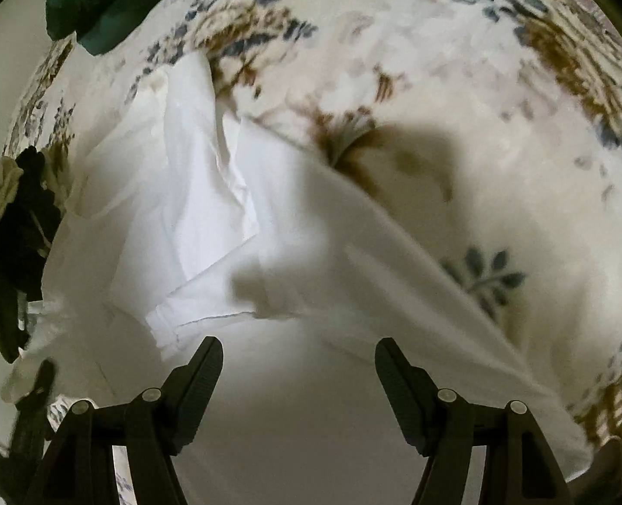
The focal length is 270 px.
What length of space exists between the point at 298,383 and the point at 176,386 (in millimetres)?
95

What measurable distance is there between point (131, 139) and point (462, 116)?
0.298 m

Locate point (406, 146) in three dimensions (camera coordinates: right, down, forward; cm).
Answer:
(5.8, -6.5, 14.4)

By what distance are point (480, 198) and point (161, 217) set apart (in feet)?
0.749

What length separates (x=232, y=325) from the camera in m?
0.168

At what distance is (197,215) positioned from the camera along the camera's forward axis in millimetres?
175

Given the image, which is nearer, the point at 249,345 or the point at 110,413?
the point at 110,413

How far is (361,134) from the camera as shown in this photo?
6.03 inches

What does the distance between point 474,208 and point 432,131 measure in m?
0.054

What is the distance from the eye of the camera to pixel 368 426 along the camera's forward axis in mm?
134

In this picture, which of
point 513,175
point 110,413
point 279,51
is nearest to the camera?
point 110,413

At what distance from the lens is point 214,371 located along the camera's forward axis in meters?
0.092

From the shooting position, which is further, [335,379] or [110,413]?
[335,379]

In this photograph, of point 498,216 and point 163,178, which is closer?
point 498,216

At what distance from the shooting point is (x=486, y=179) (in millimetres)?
128

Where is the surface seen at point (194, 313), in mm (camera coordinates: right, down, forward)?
(-82, 42, 171)

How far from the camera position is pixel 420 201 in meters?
0.139

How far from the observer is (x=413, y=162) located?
14.3 centimetres

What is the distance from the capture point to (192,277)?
0.176 metres

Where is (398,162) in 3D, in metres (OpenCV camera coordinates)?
(0.051, -0.054, 0.145)

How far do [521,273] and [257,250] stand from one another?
160mm

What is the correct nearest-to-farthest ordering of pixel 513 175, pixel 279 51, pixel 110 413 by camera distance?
pixel 110 413 → pixel 513 175 → pixel 279 51

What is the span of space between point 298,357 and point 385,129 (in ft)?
0.494
